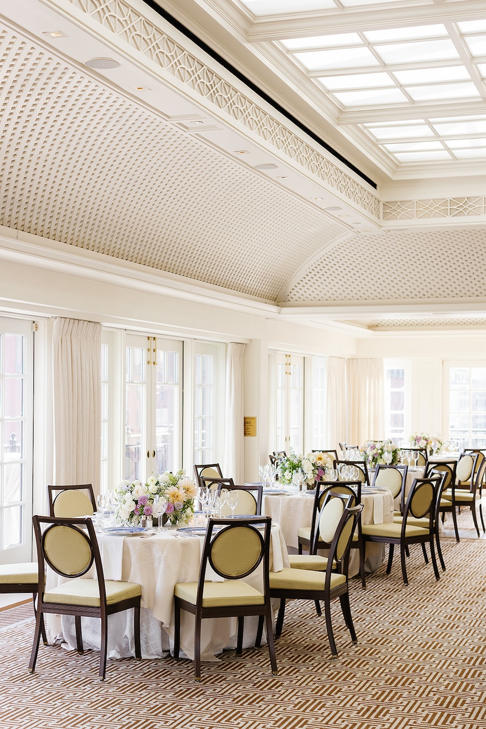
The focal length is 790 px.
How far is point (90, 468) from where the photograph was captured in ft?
25.3

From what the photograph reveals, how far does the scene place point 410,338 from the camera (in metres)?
16.3

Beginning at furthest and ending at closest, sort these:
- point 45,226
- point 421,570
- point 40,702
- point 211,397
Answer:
point 211,397
point 421,570
point 45,226
point 40,702

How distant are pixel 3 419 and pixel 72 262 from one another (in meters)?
1.53

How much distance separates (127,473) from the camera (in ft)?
29.4

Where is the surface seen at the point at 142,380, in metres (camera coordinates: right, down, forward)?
(-1.19, 0.19, 9.30)

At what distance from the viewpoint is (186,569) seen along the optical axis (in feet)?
17.4

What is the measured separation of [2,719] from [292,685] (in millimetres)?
1717

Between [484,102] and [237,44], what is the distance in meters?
2.34

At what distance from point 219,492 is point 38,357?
7.82ft

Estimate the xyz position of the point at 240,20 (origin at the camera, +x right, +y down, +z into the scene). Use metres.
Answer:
(-0.02, -2.18, 5.00)

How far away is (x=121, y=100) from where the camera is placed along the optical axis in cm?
555

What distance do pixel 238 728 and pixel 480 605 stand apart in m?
3.36

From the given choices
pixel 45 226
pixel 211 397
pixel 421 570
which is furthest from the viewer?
pixel 211 397

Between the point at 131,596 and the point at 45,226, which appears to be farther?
the point at 45,226

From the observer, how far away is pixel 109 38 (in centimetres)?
402

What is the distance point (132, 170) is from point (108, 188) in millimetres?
273

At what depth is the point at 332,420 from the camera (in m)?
15.5

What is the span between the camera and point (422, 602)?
6941 millimetres

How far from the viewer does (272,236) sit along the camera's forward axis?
9.86 m

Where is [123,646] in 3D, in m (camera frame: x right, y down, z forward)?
(-0.81, 1.92, 5.37)

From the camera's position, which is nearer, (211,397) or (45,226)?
(45,226)

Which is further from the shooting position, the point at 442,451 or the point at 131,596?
the point at 442,451
